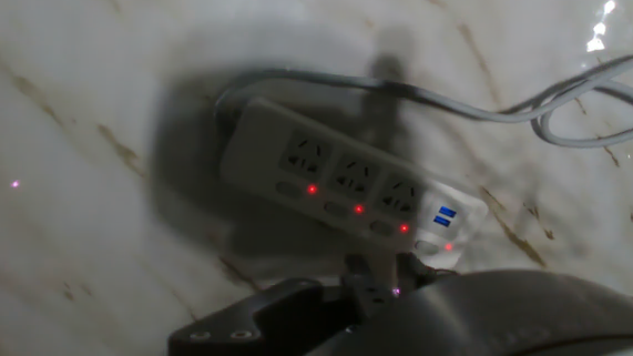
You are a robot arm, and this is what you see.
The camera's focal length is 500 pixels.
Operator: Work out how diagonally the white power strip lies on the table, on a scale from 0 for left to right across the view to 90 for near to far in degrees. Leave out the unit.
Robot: 25
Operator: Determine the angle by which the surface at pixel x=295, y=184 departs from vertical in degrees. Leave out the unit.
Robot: 87
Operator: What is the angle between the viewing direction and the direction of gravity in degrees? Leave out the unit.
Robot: 20
